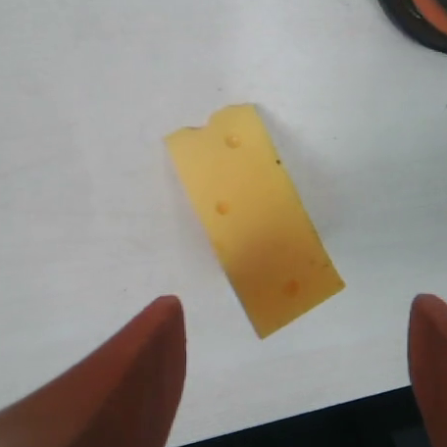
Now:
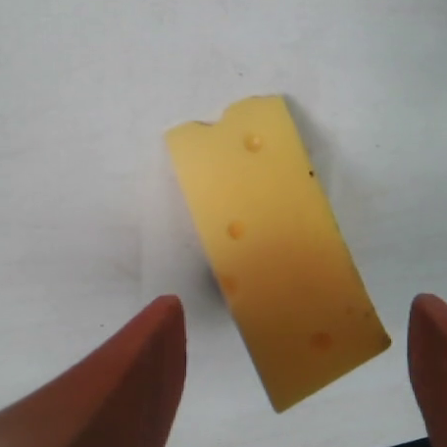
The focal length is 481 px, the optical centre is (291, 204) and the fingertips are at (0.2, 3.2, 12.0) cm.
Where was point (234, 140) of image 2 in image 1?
[218, 140]
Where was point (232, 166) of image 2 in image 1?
[215, 157]
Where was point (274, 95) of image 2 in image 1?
[247, 104]
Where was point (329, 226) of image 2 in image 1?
[294, 201]
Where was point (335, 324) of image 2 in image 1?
[302, 274]
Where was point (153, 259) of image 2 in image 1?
[161, 234]
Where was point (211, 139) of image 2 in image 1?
[200, 140]
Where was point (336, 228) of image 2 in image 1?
[299, 202]
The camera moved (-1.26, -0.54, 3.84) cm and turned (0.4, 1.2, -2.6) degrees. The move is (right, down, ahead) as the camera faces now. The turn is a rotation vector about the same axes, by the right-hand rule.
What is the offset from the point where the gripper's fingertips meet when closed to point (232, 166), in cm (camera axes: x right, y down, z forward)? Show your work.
In image 1: (215, 157)
Lens distortion: small
Without the rotation = (215, 157) rotated by (-0.4, -1.2, 2.6) degrees = (207, 157)
Parallax in x = 207 − 232 = -25 px
Pixels from centre = 207 − 291 = -84 px
Depth = (focal length × move right − pixels from centre × move ahead) / parallax = (481 × (-1.26) − (-84) × 3.84) / (-25) = (-606.06 − (-322.56)) / (-25) = -283.5 / (-25) = 11.3 cm
Right of the camera = (x − centre x) × depth / focal length = (232 − 291) × 11.3 / 481 = -1.4 cm
Down from the camera = (y − centre y) × depth / focal length = (166 − 204) × 11.3 / 481 = -0.9 cm
From the fingertips = (right, down, depth) − fingertips = (-1.4, -0.9, 11.3) − (0.2, 3.2, 12.0) = (-1.6, -4.1, -0.7) cm
If I closed now, would that point be between the fingertips? no
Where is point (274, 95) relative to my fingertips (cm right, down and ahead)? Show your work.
In image 1: (247, 104)
Lens distortion: small
Without the rotation = (247, 104) rotated by (-0.4, -1.2, 2.6) degrees = (241, 105)
Parallax in x = 241 − 274 = -33 px
Pixels from centre = 241 − 291 = -50 px
Depth = (focal length × move right − pixels from centre × move ahead) / parallax = (481 × (-1.26) − (-50) × 3.84) / (-33) = (-606.06 − (-192)) / (-33) = -414.06 / (-33) = 12.5 cm
Right of the camera = (x − centre x) × depth / focal length = (274 − 291) × 12.5 / 481 = -0.4 cm
Down from the camera = (y − centre y) × depth / focal length = (95 − 204) × 12.5 / 481 = -2.8 cm
From the fingertips = (right, down, depth) − fingertips = (-0.4, -2.8, 12.5) − (0.2, 3.2, 12.0) = (-0.6, -6.0, 0.5) cm
If I closed now, would that point be between the fingertips? no
